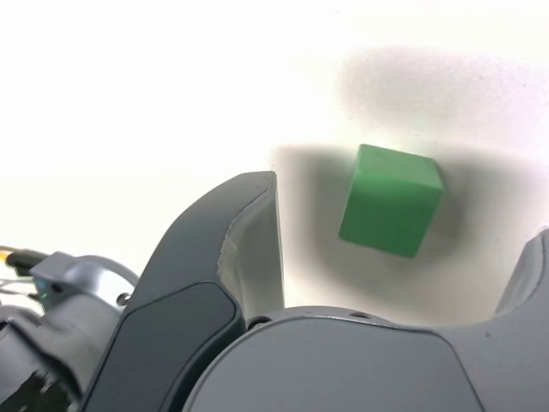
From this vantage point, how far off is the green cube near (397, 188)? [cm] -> 15.2 centimeters
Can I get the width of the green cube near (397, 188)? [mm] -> 39 millimeters
